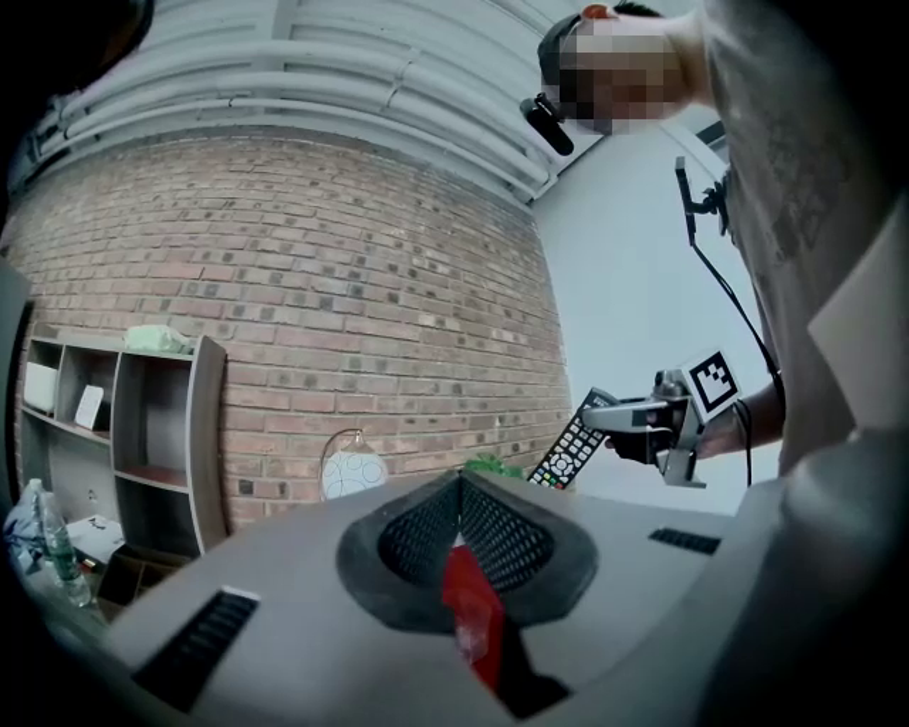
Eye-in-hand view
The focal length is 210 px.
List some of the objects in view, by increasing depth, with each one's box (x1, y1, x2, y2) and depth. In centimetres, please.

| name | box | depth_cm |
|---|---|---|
| white round lamp | [321, 429, 388, 500] | 35.2 |
| green plant | [464, 453, 524, 479] | 58.9 |

